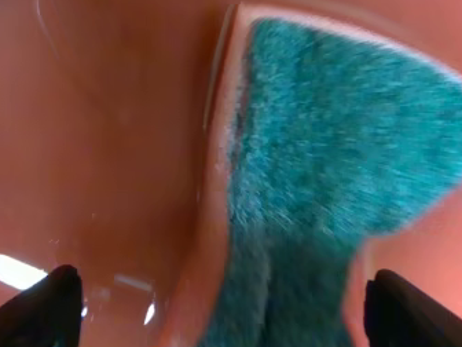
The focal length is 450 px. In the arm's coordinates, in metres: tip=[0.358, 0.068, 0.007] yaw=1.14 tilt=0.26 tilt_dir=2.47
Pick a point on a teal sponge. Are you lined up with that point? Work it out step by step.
Teal sponge: pixel (334, 160)
Spot straight below the gripper: (220, 281)
Offset right in the picture ~ 0.024 m
Offset up in the picture ~ 0.027 m
Picture right, in the arm's axes = (cos(yaw), sin(yaw)) = (cos(1.14), sin(1.14)) = (0.418, 0.909)
Picture up, in the arm's axes = (-sin(yaw), cos(yaw)) = (-0.909, 0.418)
Move = offset right * picture right + offset up * picture up = 0.024 * (0.418, 0.909) + 0.027 * (-0.909, 0.418) = (-0.015, 0.033) m
New position = tip + move = (0.358, 0.068) + (-0.015, 0.033) = (0.343, 0.101) m
Length of the move = sqrt((-0.015)**2 + 0.033**2) = 0.036 m
Lined up (within 0.02 m)? 0.036 >= 0.02, so no
